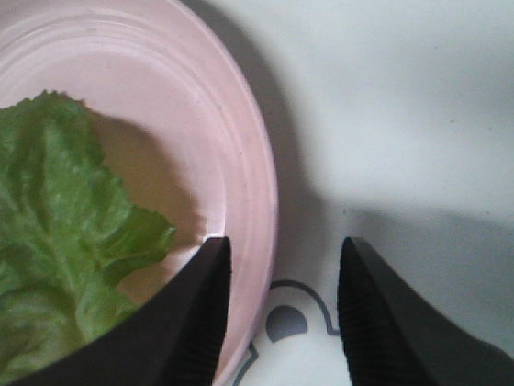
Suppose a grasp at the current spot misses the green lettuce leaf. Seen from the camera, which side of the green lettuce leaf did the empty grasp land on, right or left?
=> right
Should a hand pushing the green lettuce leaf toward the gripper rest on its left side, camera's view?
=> yes
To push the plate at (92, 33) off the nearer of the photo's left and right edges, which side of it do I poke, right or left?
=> right
